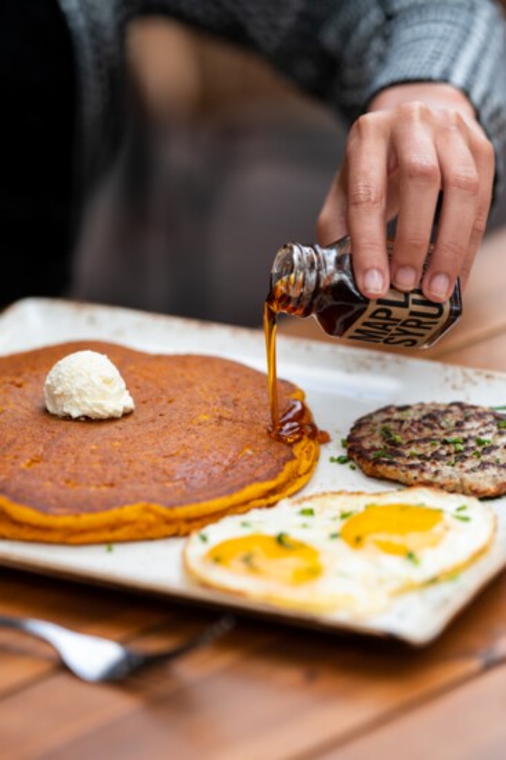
(1) Give me the depth of pixel 465,351. Use a full sentence.
Solution: Pixel 465,351 is at a depth of 88.8 cm.
(2) Give me the depth of the butter pat. Use a full sentence.
Solution: The butter pat is at a depth of 73.9 cm.
(3) Give me the depth of the egg yolk located at 268,557. Use a full sentence.
Solution: The egg yolk located at 268,557 is at a depth of 63.1 cm.
(4) Give me the depth of the syrup bottle located at 346,303. Use a full sentence.
Solution: The syrup bottle located at 346,303 is at a depth of 72.7 cm.
